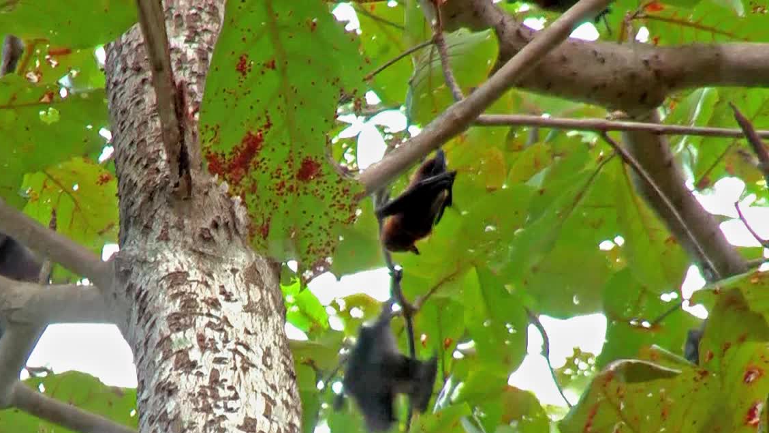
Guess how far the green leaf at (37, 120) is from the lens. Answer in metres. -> ~2.08 m
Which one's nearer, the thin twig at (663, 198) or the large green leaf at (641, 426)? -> the large green leaf
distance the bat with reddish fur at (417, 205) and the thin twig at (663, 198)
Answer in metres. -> ~0.40 m
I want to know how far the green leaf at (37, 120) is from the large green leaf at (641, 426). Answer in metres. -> ~0.95 m
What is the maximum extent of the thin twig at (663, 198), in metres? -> ~0.30 m
